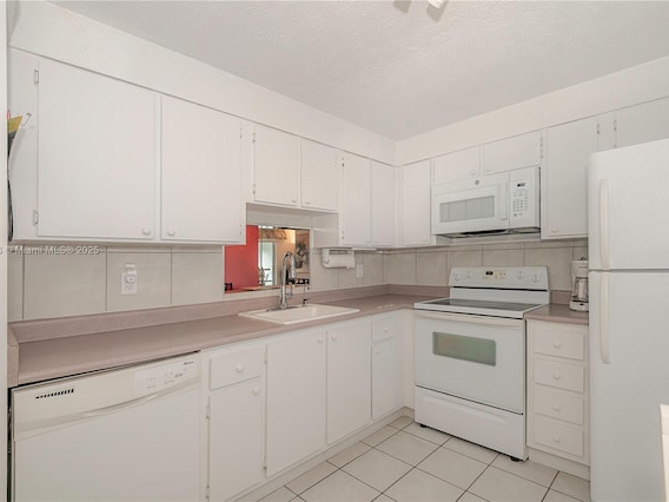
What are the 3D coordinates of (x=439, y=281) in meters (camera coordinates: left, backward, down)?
(-0.99, -3.31, 0.28)

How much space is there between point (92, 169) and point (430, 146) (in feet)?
8.27

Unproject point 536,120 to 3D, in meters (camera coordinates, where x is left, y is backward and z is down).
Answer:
(-1.41, -2.48, -0.91)

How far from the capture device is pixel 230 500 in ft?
5.60

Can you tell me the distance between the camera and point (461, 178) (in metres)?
2.87

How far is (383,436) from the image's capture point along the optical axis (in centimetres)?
252

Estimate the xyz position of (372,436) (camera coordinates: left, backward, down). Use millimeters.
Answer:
(-274, -2519, 1341)

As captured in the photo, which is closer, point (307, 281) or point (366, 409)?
point (366, 409)

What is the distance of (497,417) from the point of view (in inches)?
89.6

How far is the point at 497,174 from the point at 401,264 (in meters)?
1.33

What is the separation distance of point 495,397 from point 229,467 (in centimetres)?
167

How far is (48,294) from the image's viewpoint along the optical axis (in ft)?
5.49

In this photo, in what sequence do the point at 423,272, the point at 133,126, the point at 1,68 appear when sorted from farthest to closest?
the point at 423,272
the point at 133,126
the point at 1,68

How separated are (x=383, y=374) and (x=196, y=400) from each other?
4.81 feet

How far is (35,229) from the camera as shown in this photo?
142cm

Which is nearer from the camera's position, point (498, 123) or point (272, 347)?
point (272, 347)

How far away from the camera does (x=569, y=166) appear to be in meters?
2.35

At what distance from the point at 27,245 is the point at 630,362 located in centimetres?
287

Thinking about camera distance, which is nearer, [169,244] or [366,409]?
[169,244]

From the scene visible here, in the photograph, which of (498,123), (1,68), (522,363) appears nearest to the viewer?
(1,68)

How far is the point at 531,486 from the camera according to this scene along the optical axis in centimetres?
198

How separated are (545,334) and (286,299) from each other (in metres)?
1.75

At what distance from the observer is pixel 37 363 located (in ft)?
4.14
